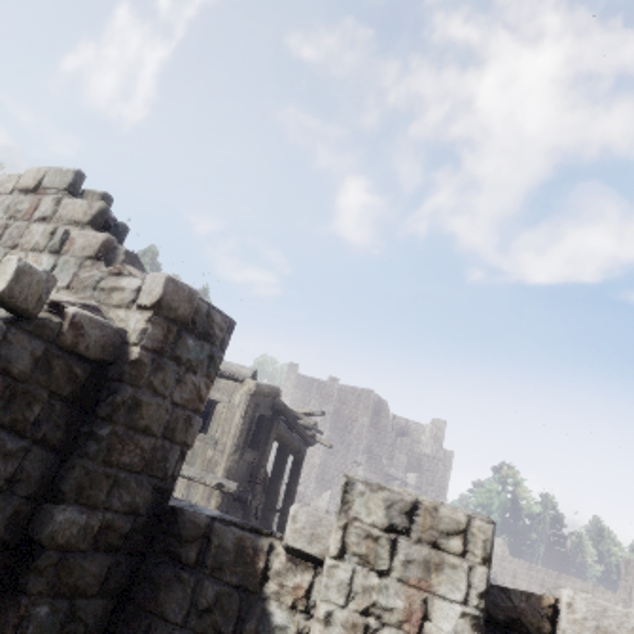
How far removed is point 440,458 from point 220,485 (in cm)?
5960

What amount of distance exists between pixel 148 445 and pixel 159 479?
435 millimetres

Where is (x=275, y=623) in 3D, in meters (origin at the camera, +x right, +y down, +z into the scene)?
(-0.39, 2.66, 5.77)

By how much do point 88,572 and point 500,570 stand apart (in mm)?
49835

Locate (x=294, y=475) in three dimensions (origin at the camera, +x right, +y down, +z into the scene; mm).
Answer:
(-888, 5485, 22457)

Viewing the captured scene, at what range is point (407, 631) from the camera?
522cm

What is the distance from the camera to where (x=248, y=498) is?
16.8m

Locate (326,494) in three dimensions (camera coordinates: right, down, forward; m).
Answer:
(0.55, 13.53, 49.83)

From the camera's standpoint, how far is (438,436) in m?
77.2

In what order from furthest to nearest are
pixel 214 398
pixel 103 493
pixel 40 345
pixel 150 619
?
pixel 214 398 > pixel 150 619 > pixel 103 493 > pixel 40 345

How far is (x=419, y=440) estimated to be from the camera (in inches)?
3224

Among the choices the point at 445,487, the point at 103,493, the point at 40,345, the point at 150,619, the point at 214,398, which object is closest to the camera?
the point at 40,345

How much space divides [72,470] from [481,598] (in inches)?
139

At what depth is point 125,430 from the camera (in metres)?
5.73

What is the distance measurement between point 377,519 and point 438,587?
2.20 ft

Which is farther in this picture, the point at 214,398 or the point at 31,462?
the point at 214,398

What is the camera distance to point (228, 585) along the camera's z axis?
595 centimetres

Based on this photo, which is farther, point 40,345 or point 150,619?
point 150,619

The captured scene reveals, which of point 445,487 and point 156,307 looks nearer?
point 156,307

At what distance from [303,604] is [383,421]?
67.7 metres

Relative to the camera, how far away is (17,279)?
189 inches

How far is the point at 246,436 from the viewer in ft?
56.1

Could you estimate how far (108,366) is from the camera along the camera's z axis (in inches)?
228
